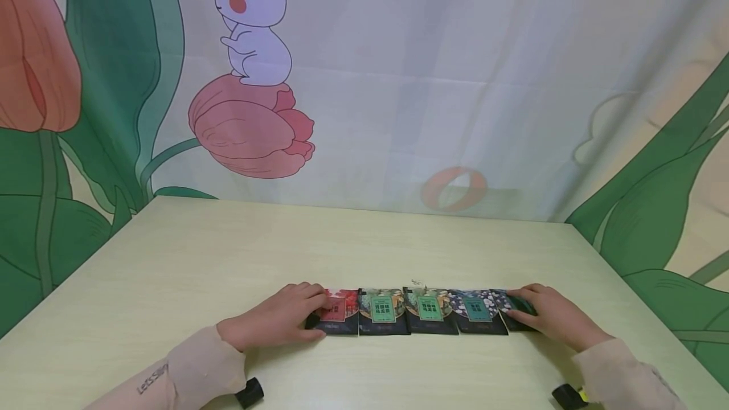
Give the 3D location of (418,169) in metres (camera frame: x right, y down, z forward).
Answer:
(0.114, -0.084, 0.625)

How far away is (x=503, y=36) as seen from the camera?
0.47 m

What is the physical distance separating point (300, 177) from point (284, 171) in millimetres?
36

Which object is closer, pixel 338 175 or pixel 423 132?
pixel 423 132

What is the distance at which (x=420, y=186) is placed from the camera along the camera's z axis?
0.65 metres

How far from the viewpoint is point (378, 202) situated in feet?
2.23

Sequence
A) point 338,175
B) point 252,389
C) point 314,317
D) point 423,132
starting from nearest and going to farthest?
point 252,389 < point 314,317 < point 423,132 < point 338,175

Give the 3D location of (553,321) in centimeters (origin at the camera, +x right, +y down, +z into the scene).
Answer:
(26.1, 17.8, 40.8)

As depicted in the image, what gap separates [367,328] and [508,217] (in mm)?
480

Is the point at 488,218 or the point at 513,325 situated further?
the point at 488,218

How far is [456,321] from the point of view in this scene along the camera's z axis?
465 mm

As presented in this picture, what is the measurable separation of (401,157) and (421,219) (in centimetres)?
18.1

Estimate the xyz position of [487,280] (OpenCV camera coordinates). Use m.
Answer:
(0.230, 0.154, 0.549)

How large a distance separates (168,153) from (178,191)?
11.3cm

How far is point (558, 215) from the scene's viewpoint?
733 mm

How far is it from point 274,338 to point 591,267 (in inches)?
24.88

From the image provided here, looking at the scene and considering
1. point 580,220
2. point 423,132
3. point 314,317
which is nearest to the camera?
point 314,317

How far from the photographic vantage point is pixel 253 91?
52.1 cm

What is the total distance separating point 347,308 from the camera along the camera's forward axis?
1.541ft

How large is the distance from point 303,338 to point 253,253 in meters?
0.22

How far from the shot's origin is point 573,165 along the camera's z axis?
62.2cm

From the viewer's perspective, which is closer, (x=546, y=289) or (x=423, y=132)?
(x=546, y=289)

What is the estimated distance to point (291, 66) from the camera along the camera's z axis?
0.49m
